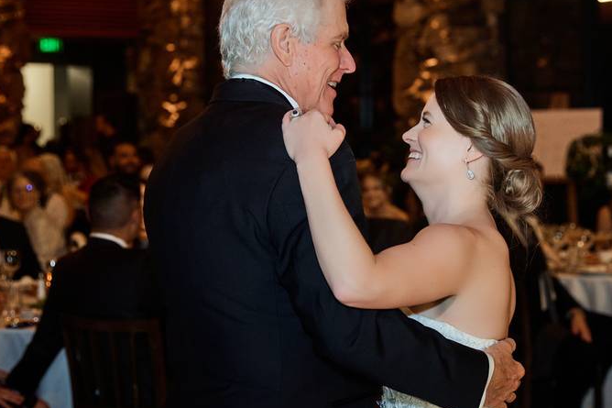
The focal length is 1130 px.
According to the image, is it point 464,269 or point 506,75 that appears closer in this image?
point 464,269

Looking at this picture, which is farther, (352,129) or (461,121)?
(352,129)

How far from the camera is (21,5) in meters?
12.2

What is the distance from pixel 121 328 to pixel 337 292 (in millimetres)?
2086

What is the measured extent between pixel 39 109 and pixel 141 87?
3934 mm

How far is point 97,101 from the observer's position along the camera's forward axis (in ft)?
46.3

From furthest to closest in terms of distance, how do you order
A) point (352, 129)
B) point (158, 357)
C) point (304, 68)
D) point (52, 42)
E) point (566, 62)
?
point (52, 42), point (352, 129), point (566, 62), point (158, 357), point (304, 68)

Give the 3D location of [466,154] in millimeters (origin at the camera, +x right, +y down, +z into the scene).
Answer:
(316, -97, 2212)

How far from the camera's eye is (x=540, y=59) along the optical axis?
992 cm

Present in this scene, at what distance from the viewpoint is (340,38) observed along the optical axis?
209cm

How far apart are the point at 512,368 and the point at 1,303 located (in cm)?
311

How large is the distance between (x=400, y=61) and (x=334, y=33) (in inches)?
329

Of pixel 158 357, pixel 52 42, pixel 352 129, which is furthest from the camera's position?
pixel 52 42

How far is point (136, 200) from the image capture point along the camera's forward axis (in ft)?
14.3

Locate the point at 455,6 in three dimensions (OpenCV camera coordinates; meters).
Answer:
(1.32, -1.74, 9.90)

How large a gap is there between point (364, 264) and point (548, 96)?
8.31 m

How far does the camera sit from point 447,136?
221 centimetres

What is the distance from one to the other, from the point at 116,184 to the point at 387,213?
7.07 feet

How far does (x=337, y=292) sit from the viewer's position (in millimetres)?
1847

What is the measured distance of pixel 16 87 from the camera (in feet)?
39.5

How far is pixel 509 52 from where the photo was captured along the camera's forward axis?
10.1 m

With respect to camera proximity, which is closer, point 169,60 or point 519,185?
point 519,185

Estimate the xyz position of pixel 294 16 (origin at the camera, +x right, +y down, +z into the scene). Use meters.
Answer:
(-0.02, -0.34, 2.01)
